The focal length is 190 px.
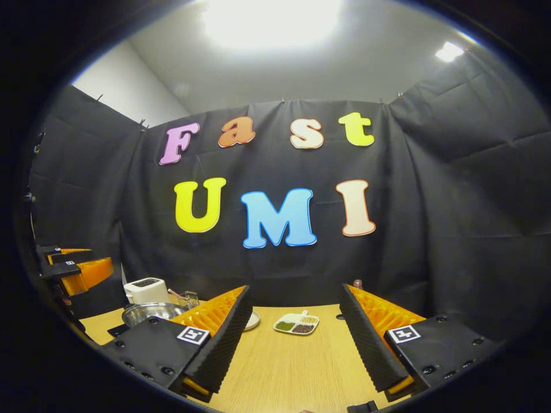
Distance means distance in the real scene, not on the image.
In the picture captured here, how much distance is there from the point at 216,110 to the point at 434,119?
138.5 cm

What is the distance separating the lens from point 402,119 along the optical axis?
822 mm

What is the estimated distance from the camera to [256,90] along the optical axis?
7.016ft

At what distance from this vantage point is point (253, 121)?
106.6 centimetres

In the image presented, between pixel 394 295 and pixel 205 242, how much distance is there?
41.62 inches

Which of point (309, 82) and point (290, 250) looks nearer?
point (290, 250)

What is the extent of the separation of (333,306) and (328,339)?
29.0 cm

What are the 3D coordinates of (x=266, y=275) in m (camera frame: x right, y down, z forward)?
(-0.051, 0.387, 0.856)

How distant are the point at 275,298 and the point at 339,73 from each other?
2.643 metres

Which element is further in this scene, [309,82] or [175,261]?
[309,82]

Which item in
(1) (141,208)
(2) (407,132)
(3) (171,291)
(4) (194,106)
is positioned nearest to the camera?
(3) (171,291)

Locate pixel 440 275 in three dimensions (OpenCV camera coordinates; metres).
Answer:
(0.715, 0.344, 0.513)

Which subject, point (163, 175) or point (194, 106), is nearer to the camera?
point (163, 175)

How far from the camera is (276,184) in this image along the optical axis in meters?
0.948

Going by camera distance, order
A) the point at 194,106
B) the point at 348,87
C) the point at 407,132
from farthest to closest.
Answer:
the point at 194,106 → the point at 348,87 → the point at 407,132

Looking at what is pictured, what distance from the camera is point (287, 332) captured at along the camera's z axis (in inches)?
20.70

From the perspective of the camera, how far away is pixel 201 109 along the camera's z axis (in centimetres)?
232.1

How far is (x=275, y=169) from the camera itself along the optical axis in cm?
96.8

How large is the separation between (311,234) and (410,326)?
827 mm

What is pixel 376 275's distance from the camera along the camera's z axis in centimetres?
77.4

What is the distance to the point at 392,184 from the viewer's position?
838 millimetres

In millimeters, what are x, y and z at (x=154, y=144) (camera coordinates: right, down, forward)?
(-940, -530, 1114)

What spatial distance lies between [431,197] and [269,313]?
99.0 centimetres
